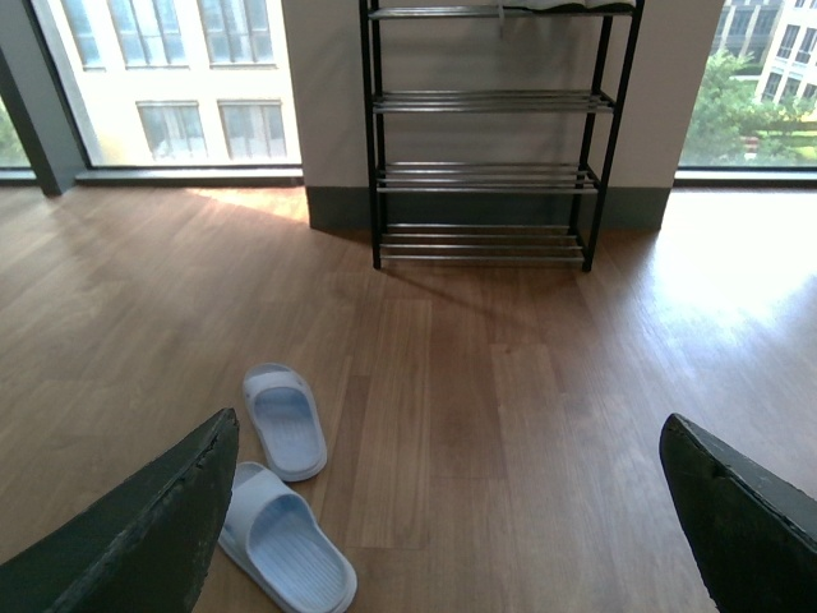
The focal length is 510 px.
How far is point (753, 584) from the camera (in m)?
0.075
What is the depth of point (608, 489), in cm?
68.1
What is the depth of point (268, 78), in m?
1.632
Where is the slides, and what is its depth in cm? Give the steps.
Pixel: (287, 423)
Endpoints: (257, 431), (317, 411)
Apparent size = sqrt((317 - 257)**2 + (431 - 411)**2) = 63 px
Actual size ~ 9.3 cm
Depth = focal length * actual size / apparent size = 510 * 9.3 / 63 = 75.3 cm
